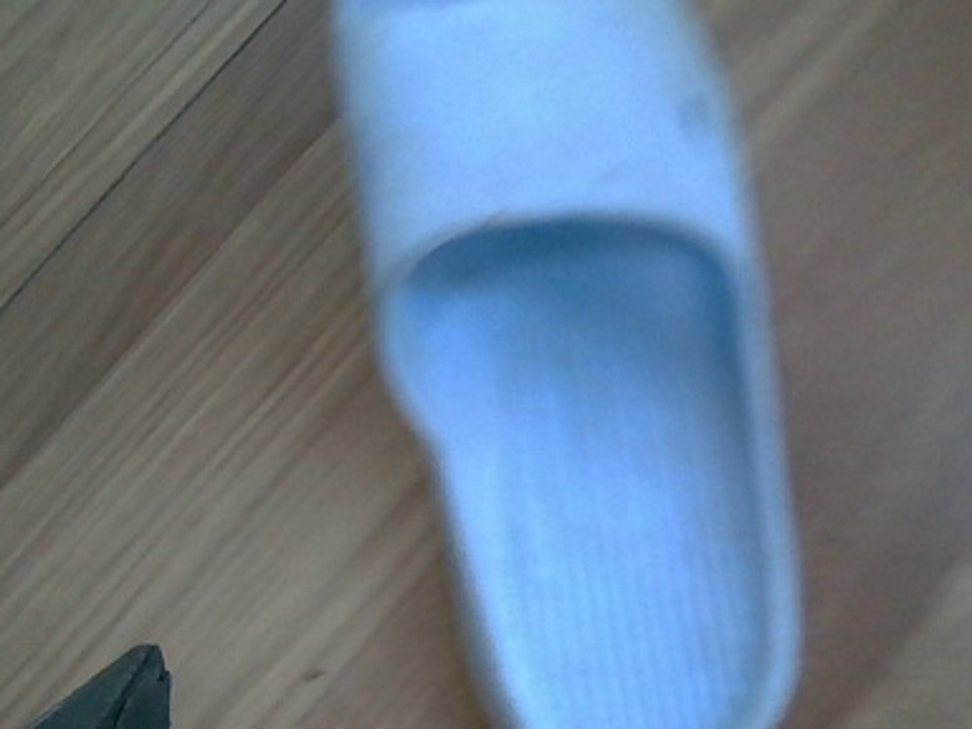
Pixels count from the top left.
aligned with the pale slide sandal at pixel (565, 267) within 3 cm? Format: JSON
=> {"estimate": true}
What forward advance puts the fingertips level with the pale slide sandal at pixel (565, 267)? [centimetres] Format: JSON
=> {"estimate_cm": 17.0}
